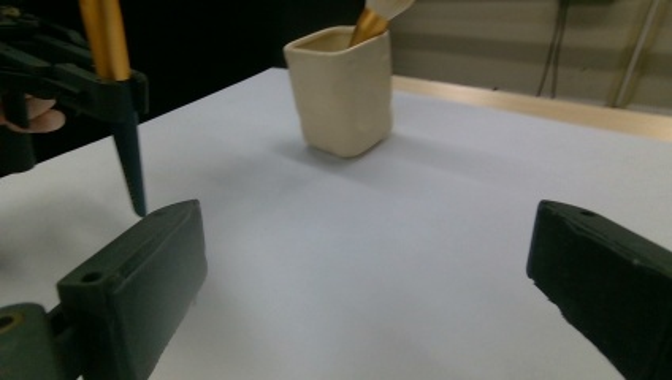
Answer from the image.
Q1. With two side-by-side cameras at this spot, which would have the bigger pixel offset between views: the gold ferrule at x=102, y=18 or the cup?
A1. the gold ferrule

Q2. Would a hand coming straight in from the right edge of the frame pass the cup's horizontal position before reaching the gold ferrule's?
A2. yes

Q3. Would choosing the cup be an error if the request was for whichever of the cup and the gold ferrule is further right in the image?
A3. no

